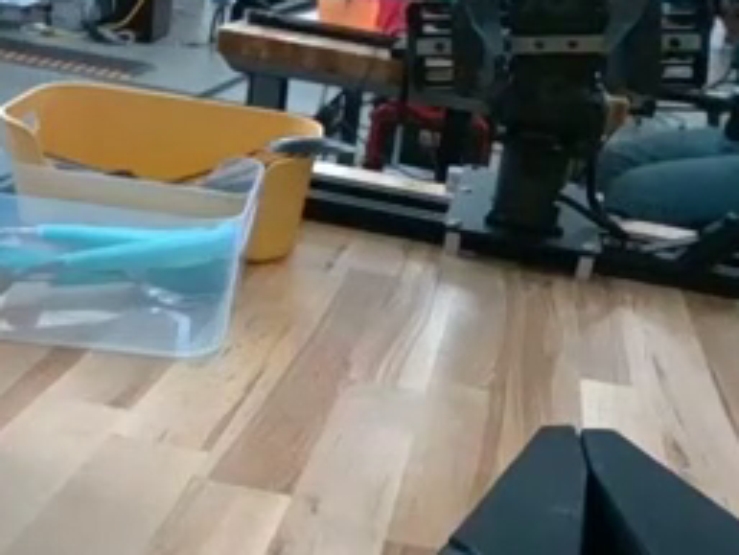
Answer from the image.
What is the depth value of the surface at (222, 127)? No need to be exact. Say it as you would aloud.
seventy-four centimetres

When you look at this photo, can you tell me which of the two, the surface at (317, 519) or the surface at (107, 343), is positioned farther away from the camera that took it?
the surface at (107, 343)

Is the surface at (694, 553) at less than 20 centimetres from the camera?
yes

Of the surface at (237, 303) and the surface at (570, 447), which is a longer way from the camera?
the surface at (237, 303)

